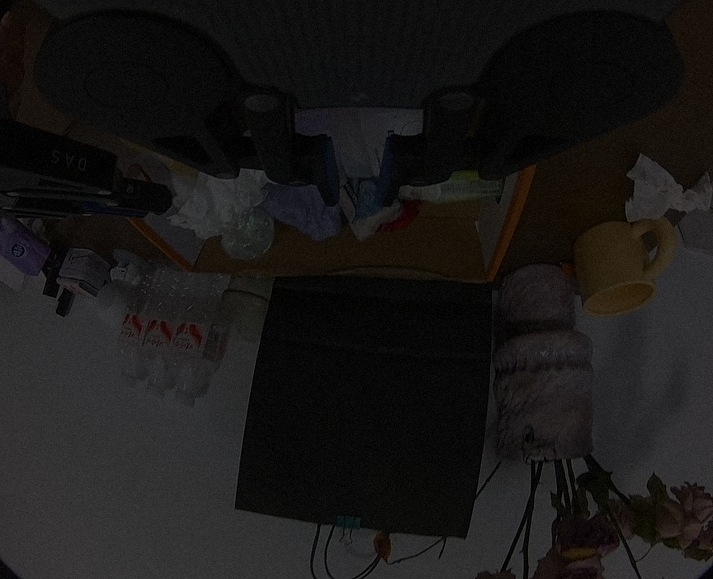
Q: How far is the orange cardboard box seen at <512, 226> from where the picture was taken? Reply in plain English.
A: That's 0.213 meters.
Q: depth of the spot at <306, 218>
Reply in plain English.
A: It's about 0.310 meters away.
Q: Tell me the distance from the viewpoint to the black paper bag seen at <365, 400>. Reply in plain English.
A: It's about 0.329 meters away.
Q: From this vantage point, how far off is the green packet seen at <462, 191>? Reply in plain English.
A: About 0.214 meters from the camera.
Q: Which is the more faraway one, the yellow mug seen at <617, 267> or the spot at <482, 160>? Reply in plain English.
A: That's the yellow mug seen at <617, 267>.
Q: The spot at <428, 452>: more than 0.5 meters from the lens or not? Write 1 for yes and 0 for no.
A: 0
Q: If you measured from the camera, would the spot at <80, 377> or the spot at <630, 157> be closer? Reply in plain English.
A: The spot at <630, 157>.
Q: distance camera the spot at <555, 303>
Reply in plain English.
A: 0.354 meters or so.
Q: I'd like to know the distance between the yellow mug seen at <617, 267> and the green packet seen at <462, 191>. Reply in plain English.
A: My estimate is 0.201 meters.
